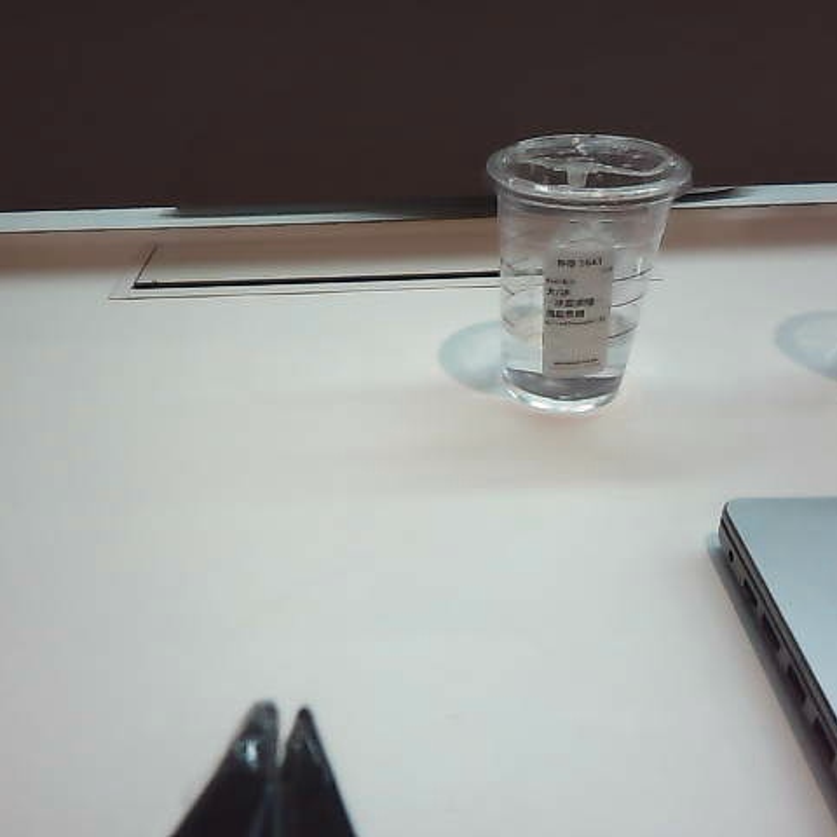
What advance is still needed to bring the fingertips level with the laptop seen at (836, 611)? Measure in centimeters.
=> That'd be 14.7 cm.
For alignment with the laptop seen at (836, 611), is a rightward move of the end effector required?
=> Yes
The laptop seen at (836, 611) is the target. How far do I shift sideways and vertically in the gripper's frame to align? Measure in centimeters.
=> It's 17.2 cm to the right and 11.2 cm down in the gripper's frame.
